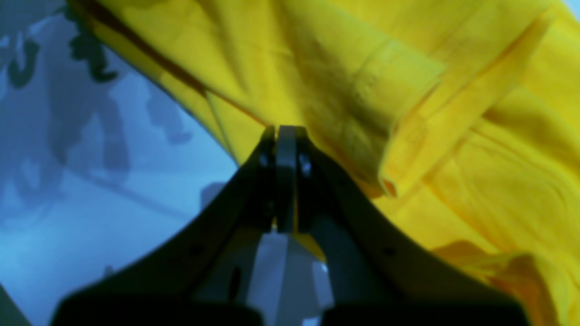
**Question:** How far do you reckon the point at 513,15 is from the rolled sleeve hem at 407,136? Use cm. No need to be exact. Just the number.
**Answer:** 9

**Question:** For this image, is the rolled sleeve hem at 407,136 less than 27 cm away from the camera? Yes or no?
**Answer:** Yes

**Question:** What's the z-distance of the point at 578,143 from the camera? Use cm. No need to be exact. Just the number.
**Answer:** 13

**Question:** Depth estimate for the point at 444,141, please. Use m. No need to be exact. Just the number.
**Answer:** 0.14

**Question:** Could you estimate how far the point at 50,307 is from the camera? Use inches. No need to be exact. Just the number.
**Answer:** 6

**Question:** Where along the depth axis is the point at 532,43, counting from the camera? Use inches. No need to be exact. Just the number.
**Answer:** 5

